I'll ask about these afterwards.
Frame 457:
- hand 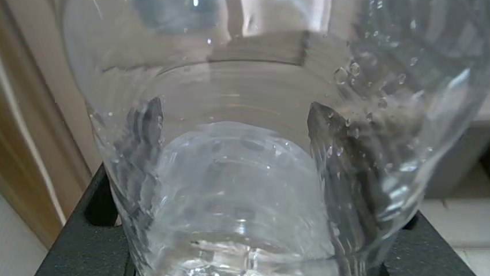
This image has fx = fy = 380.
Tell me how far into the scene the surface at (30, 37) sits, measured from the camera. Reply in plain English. Approximately 42.3 centimetres.
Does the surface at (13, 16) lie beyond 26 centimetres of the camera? Yes
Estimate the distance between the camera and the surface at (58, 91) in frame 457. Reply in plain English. Its depth is about 48.9 centimetres.
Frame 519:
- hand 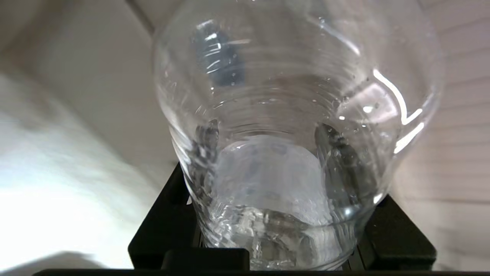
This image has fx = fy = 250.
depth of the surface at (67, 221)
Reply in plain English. Its depth is about 78.1 centimetres.
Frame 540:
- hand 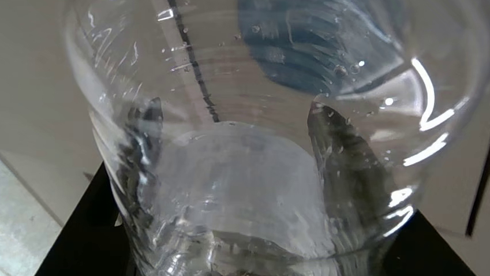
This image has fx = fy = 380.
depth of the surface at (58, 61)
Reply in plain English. It's roughly 31.8 centimetres from the lens.
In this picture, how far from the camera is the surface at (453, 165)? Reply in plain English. I'd say 23.7 centimetres.
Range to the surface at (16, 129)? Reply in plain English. It's 47.8 centimetres away.
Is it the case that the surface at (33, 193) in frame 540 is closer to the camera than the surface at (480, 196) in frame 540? No
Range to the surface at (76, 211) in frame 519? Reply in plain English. Around 79.8 centimetres.
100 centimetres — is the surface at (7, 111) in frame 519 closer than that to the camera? Yes
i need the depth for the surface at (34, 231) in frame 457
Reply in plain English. Approximately 61.1 centimetres.
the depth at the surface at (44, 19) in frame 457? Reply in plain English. About 40.9 centimetres.
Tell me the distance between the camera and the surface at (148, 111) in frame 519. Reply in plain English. 53.8 centimetres, roughly.
